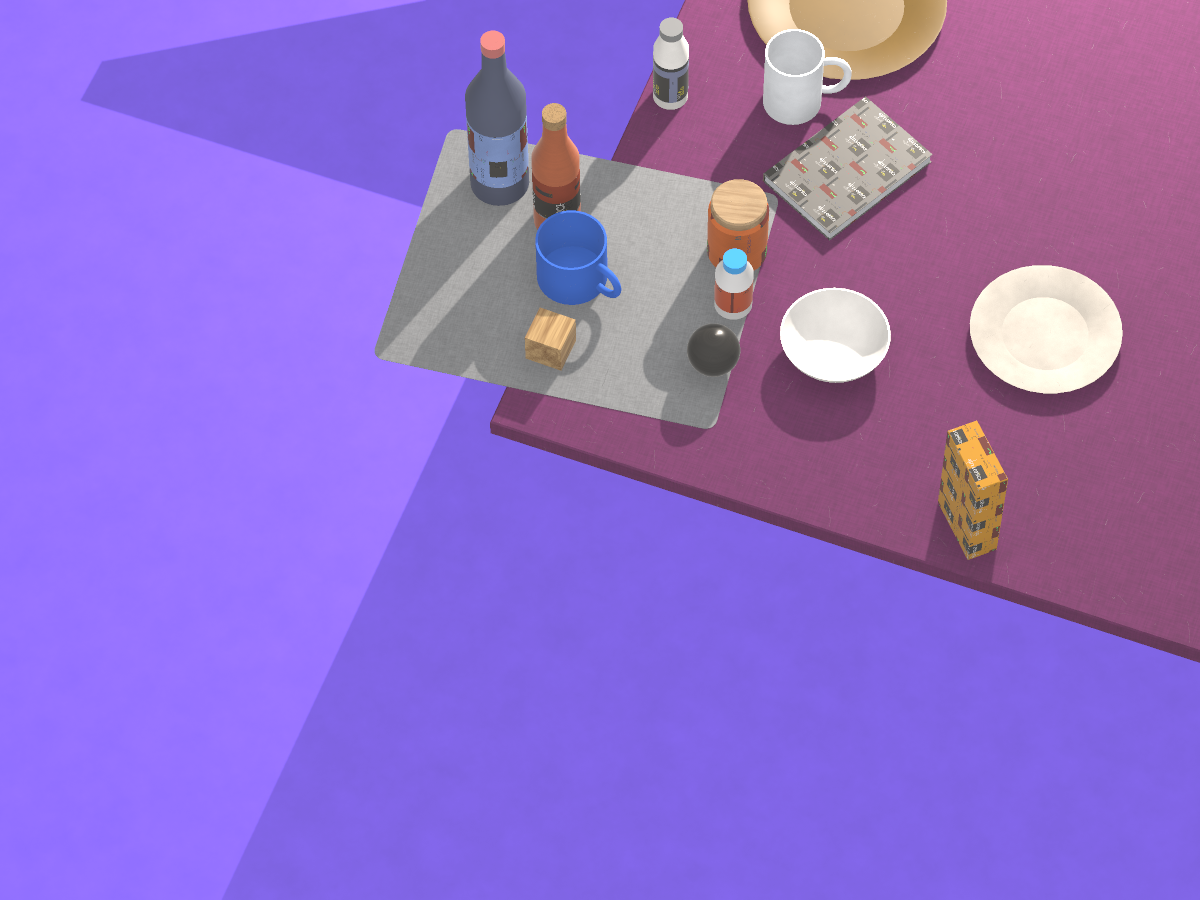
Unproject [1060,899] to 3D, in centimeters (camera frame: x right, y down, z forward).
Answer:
(64.4, 62.9, 545.3)

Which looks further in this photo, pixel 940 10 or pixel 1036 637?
pixel 1036 637

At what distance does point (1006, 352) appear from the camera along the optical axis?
15.987ft

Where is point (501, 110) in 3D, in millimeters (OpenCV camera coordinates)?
(-122, -421, 4831)

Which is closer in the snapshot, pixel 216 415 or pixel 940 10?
pixel 940 10

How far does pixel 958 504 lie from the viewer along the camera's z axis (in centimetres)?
468.3

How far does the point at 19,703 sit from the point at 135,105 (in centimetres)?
106.5

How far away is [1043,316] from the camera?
16.082 ft

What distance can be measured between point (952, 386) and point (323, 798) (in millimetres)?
1222

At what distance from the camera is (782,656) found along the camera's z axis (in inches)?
222.54

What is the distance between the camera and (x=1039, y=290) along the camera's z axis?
491.8 centimetres

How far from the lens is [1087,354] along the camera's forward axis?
486.9cm

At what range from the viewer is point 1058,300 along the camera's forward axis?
491.4cm

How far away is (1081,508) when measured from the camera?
4.763 meters

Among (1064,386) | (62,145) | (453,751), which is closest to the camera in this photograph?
(1064,386)

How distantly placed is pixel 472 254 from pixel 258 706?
961mm

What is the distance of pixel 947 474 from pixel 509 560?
119.5cm

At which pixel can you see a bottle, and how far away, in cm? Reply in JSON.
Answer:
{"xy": [670, 65], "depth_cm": 499.2}
